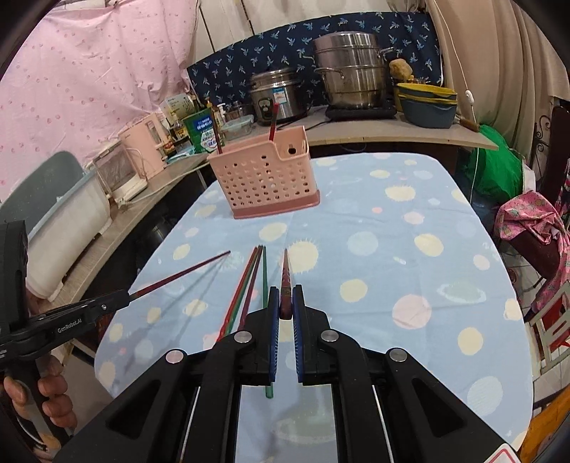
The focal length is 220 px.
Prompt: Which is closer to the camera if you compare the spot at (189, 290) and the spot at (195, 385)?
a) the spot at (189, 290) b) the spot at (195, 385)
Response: b)

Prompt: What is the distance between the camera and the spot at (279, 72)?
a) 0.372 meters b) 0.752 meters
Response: b)

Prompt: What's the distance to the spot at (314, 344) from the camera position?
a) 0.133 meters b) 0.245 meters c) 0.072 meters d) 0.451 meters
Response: c)

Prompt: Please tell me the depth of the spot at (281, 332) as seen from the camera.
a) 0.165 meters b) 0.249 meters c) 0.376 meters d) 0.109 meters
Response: b)

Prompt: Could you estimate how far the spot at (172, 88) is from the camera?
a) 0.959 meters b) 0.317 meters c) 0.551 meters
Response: a)

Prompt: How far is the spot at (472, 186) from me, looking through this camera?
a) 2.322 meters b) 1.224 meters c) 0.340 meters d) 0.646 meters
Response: d)

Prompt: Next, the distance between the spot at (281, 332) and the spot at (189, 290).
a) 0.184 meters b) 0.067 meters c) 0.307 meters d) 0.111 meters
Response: a)

